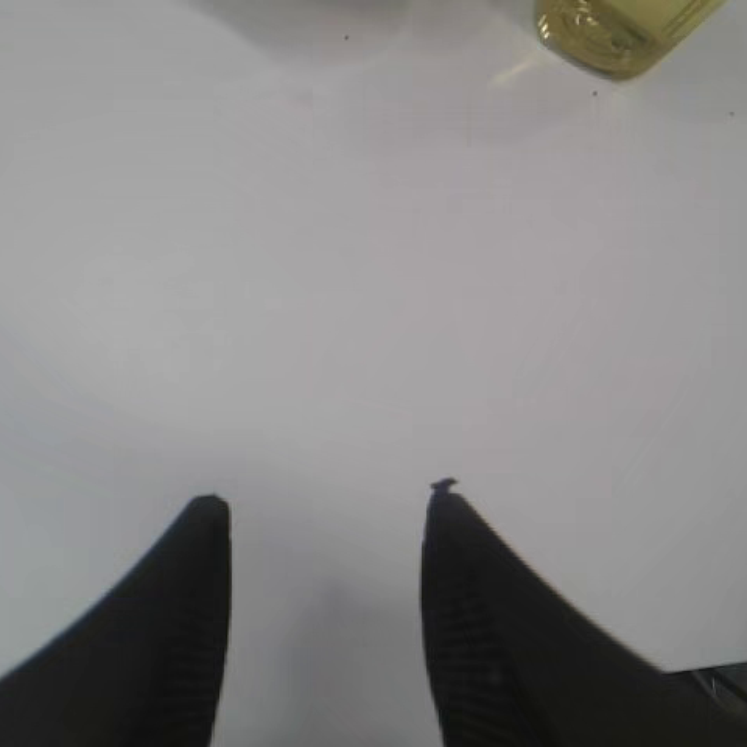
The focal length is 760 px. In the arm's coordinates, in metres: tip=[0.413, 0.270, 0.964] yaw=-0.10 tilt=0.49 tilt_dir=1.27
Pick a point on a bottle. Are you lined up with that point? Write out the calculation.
Bottle: pixel (618, 38)
Going straight down, the gripper lands at: (269, 475)
Offset right in the image ≈ 0.147 m
Offset up in the image ≈ 0.190 m
Image right, in the arm's axes = (cos(yaw), sin(yaw)) = (cos(-0.10), sin(-0.10)) = (0.995, -0.100)
Image up, in the arm's axes = (-sin(yaw), cos(yaw)) = (0.100, 0.995)
Move = offset right × image right + offset up × image up = 0.147 × (0.995, -0.100) + 0.190 × (0.100, 0.995) = (0.165, 0.174) m
New position = tip + move = (0.413, 0.270) + (0.165, 0.174) = (0.578, 0.444) m
Distance to move = √(0.165² + 0.174²) = 0.240 m
Lined up (within 0.02 m)? 0.240 ≥ 0.02, so no
